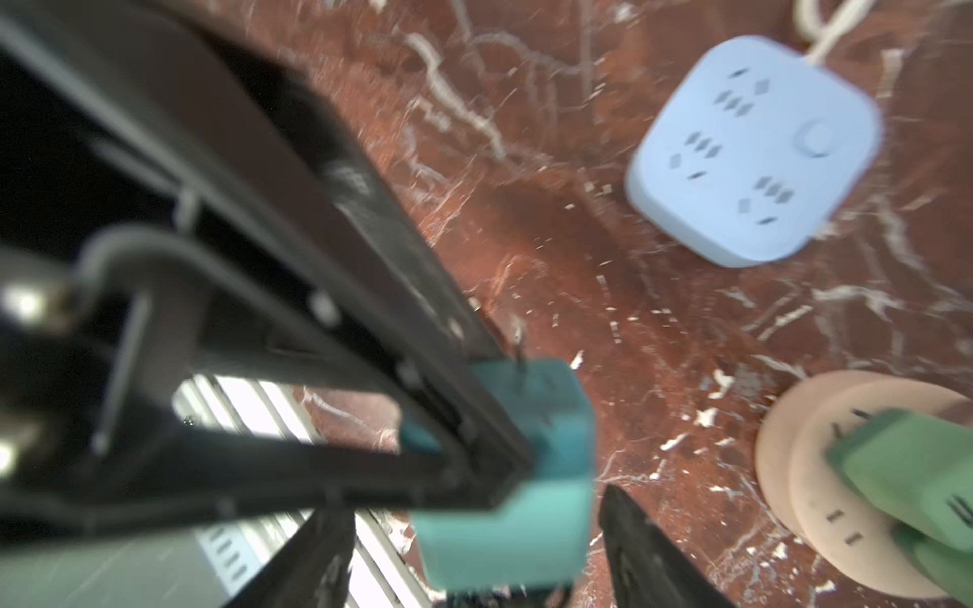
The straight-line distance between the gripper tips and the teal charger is 23 mm.
